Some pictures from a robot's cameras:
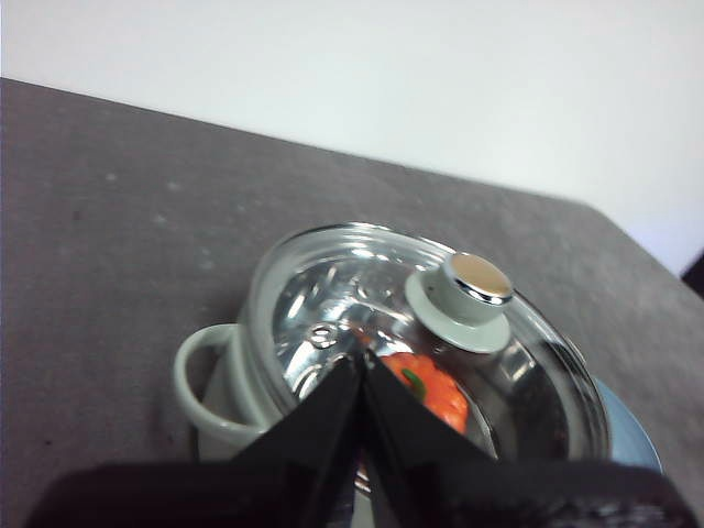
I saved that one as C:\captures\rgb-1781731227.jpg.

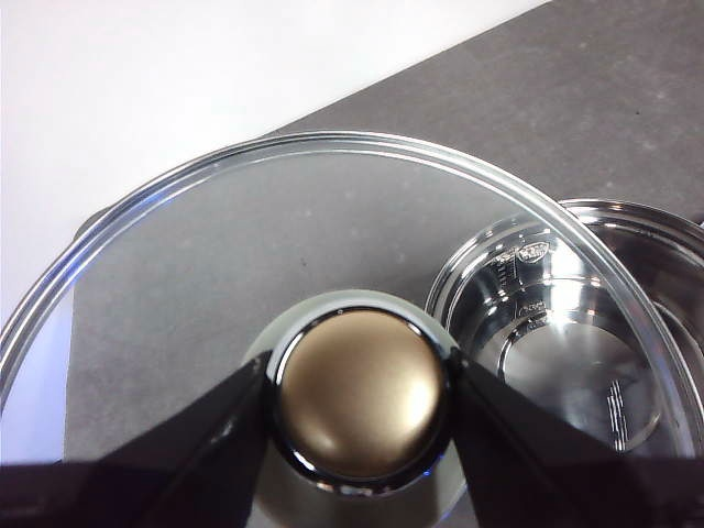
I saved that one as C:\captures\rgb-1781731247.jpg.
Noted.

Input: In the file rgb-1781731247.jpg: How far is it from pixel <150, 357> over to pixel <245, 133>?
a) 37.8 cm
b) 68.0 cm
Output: a
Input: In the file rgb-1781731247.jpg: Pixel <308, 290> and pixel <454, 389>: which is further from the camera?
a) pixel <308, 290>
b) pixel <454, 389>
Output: a
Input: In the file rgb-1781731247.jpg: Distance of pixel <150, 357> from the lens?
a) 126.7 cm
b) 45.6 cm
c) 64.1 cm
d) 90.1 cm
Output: c
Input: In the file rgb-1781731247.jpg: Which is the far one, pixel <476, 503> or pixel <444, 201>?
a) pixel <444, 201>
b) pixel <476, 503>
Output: a
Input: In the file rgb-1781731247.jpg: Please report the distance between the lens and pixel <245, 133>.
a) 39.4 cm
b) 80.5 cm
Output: b
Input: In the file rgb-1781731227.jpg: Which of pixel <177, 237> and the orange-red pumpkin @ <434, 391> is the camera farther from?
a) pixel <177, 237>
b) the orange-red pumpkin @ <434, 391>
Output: a
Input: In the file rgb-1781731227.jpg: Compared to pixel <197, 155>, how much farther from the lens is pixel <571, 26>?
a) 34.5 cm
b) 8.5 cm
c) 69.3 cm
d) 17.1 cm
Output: d
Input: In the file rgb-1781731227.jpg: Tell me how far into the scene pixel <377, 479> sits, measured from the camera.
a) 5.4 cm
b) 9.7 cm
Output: b
